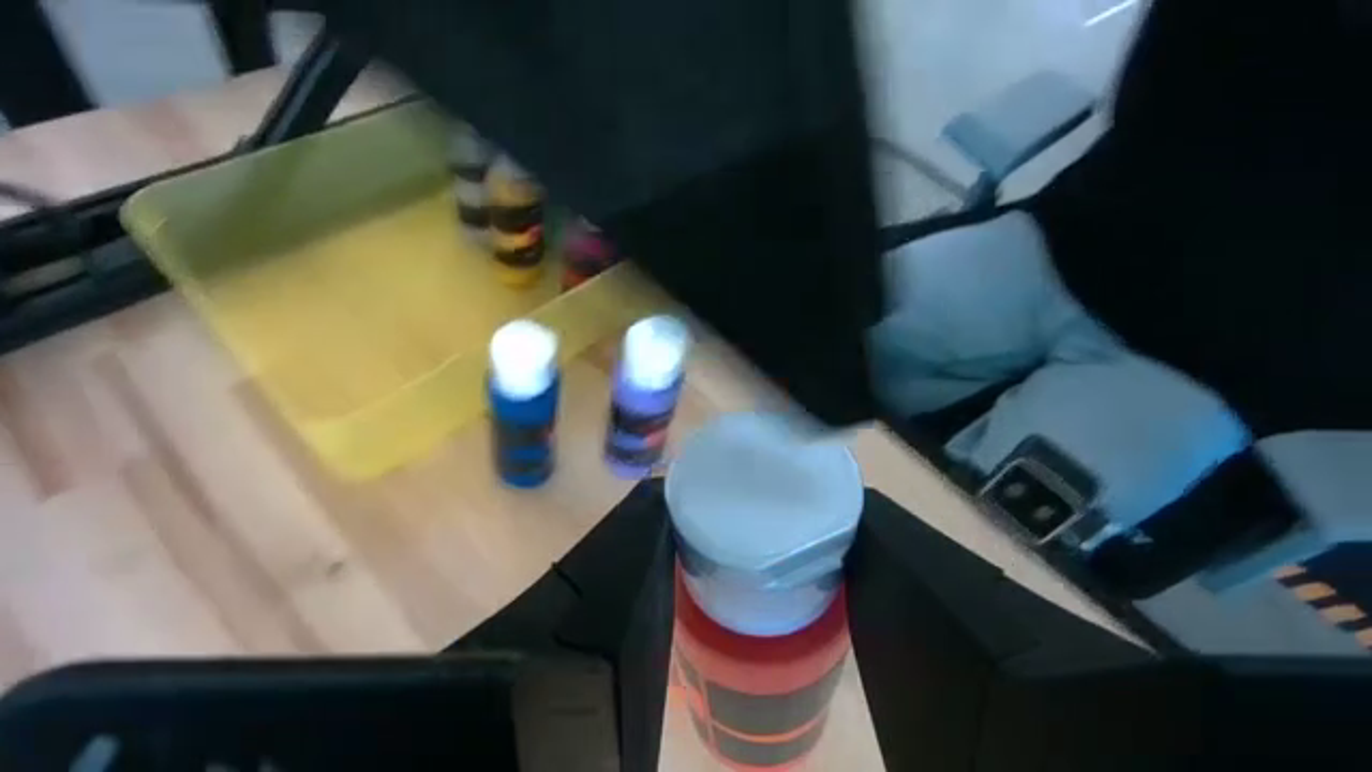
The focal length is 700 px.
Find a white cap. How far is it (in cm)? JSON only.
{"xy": [522, 342], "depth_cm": 29.9}
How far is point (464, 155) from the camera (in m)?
0.425
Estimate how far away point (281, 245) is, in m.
0.428
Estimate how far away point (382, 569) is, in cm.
32.7
